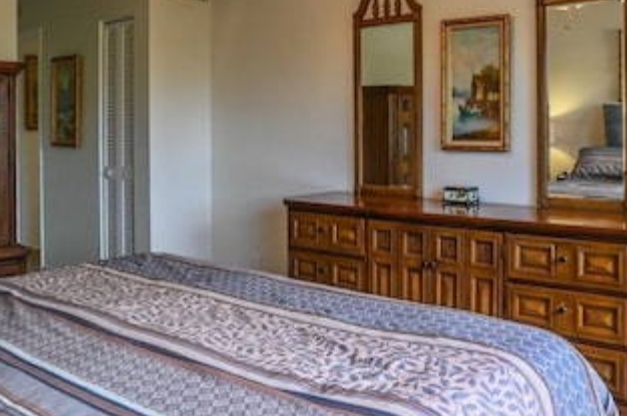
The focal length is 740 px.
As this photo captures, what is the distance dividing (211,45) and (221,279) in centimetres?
320

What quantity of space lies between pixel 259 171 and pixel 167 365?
3.46 m

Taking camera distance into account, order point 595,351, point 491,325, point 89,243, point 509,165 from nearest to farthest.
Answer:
point 491,325, point 595,351, point 509,165, point 89,243

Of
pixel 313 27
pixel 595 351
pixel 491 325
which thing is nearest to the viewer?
pixel 491 325

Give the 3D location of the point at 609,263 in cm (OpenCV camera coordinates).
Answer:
(118, 22, 285)

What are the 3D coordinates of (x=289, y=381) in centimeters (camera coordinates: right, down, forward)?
(-5, 36, 153)

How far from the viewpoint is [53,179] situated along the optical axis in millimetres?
6228

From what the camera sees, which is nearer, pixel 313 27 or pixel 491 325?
pixel 491 325

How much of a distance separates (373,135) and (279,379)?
9.68ft

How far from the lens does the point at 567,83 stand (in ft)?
11.5

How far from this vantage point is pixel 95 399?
1.48 meters

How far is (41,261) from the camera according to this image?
21.1ft

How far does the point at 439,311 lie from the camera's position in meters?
2.08

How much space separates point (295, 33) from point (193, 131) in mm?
1072

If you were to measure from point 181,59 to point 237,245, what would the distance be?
1.35 metres

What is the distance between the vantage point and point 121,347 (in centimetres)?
181

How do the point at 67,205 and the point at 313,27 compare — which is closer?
the point at 313,27

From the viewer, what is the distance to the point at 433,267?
3.40 metres

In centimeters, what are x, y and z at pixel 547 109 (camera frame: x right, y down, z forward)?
(116, -49, 358)

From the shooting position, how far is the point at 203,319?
2044 mm

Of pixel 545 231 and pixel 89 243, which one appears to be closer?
pixel 545 231

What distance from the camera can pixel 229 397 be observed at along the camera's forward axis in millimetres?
1465

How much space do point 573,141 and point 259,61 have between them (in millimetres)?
2328
